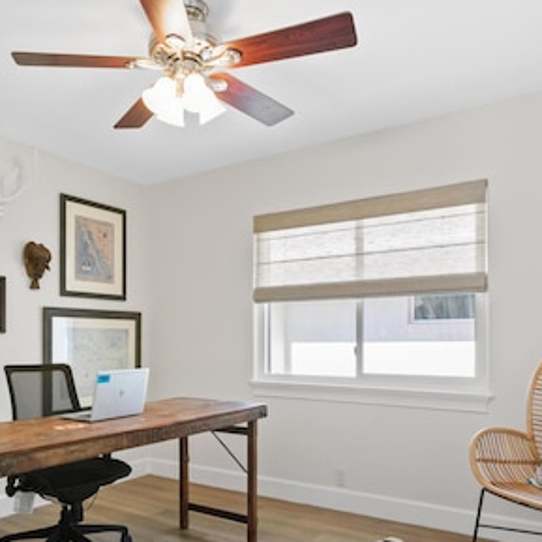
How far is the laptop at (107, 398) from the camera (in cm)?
251.5
